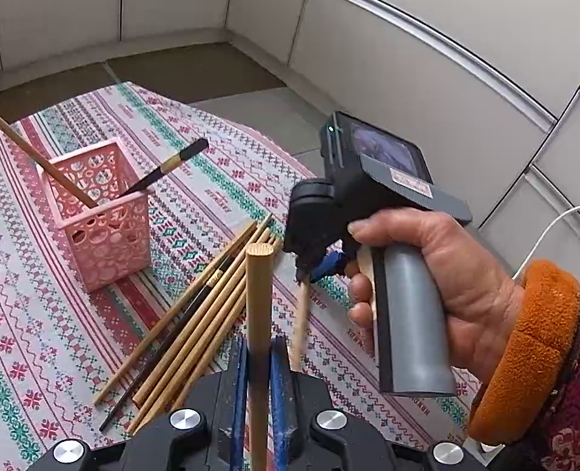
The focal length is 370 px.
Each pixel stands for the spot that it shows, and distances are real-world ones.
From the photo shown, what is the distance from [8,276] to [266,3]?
1101 mm

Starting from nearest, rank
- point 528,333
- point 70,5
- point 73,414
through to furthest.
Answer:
point 528,333 → point 73,414 → point 70,5

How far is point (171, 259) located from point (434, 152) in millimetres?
685

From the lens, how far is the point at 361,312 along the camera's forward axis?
21.0 centimetres

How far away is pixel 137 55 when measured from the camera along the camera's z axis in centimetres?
111.5

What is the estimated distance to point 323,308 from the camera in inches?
13.72

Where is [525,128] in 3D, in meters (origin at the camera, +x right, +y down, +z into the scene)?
(0.465, -0.214, 0.610)

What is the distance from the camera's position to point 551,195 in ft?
2.003

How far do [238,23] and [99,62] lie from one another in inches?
19.69

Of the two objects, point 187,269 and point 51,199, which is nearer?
point 51,199

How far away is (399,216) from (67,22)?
1.162 meters

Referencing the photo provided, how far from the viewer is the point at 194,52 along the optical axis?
1199 mm

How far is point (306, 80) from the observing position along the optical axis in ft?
3.540

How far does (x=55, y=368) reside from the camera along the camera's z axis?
0.798 ft

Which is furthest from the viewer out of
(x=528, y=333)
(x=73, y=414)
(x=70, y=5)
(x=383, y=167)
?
(x=70, y=5)

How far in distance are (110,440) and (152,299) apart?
13.1 centimetres

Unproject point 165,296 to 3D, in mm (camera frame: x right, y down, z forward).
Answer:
(-110, 53, 316)

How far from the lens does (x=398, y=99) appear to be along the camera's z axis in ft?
2.727

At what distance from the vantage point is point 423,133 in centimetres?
81.5

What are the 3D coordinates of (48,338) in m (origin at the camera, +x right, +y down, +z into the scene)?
(-0.201, 0.085, 0.258)

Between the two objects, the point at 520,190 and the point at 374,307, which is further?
the point at 520,190

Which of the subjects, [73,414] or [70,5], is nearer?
[73,414]

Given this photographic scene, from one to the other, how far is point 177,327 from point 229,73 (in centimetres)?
105.3
